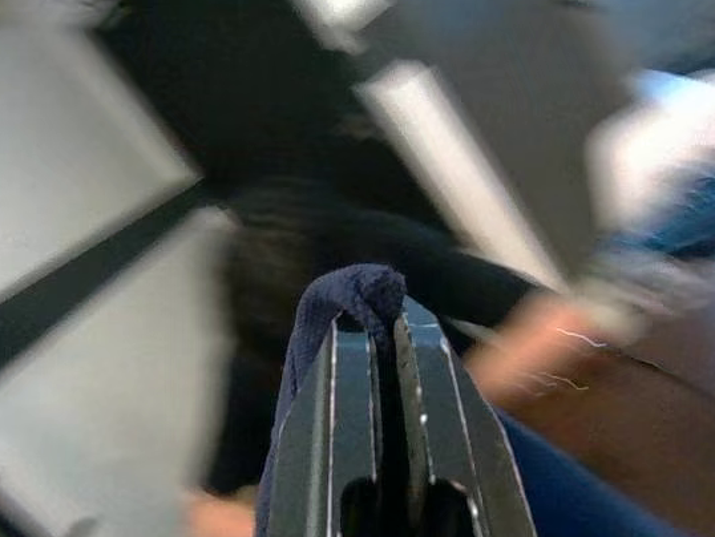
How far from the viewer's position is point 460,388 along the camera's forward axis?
7.8 cm

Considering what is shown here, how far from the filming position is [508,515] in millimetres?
64

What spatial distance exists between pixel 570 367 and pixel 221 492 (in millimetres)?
535

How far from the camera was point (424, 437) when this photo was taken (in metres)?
0.070

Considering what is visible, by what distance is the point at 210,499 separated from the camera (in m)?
0.811

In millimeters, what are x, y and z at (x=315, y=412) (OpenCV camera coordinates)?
(-6, 20, 74)

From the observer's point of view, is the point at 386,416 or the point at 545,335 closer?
the point at 386,416

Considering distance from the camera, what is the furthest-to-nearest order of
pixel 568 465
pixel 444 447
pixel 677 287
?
1. pixel 677 287
2. pixel 568 465
3. pixel 444 447

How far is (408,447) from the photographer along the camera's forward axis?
74mm

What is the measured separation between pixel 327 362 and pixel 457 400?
2.0 cm

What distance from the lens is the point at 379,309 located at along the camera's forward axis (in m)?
0.096

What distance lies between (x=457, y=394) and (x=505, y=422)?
28mm

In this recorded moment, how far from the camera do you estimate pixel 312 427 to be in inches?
2.84

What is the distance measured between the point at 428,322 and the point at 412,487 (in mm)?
28

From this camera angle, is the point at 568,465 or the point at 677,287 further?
the point at 677,287

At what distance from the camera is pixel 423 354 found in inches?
3.26

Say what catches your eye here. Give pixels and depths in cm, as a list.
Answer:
- navy cloth (355, 290): 10.1 cm

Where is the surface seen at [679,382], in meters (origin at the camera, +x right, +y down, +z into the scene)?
(0.291, 0.103, 0.498)
